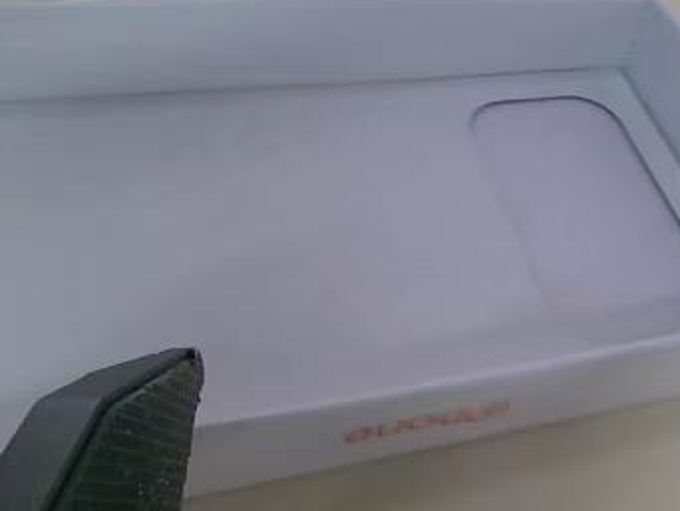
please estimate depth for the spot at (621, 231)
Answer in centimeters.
Approximately 18.6 cm
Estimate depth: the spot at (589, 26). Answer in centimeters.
Approximately 20.7 cm
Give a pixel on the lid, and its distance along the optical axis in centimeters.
(277, 225), 17.1 cm
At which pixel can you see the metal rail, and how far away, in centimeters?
No metal rail in this image
